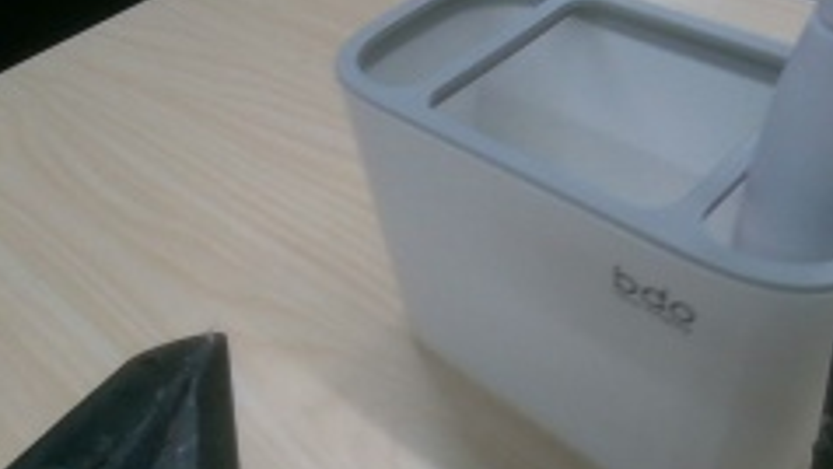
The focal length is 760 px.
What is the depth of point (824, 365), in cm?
16.3
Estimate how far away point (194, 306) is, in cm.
31.1
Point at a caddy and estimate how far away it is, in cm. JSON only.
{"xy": [642, 253], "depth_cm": 15.6}
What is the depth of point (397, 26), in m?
0.219
